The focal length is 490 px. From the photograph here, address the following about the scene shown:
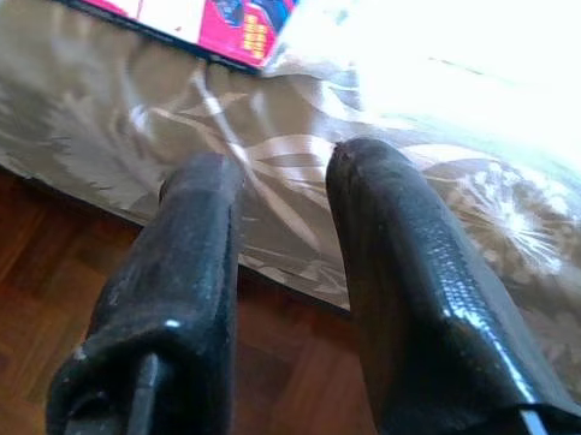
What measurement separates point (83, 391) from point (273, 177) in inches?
10.77

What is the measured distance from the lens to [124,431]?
0.06m

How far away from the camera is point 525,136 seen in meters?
0.32

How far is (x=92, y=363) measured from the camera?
2.57 inches

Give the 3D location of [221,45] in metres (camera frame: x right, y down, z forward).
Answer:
(-0.046, -0.115, 0.320)

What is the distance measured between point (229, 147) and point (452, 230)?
0.28 m

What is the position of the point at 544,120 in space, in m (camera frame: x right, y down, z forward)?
(0.169, -0.065, 0.324)

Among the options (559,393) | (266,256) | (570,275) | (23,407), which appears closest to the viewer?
(559,393)

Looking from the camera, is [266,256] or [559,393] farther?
[266,256]

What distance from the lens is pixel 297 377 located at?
0.67 metres

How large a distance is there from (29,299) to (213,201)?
739mm

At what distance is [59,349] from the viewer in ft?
2.22

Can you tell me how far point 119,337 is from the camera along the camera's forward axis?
0.216 feet

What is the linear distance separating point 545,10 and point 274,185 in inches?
9.27

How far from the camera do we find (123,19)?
0.33 metres

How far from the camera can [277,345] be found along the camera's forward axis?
678mm

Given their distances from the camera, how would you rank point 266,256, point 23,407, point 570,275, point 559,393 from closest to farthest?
point 559,393 → point 570,275 → point 266,256 → point 23,407

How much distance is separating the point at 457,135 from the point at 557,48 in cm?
10.4

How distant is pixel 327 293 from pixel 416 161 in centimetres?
19.9

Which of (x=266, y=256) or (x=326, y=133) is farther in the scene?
(x=266, y=256)

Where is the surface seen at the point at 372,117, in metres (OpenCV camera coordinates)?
(0.054, -0.067, 0.325)

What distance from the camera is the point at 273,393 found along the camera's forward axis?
0.66m

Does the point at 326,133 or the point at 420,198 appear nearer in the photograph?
the point at 420,198
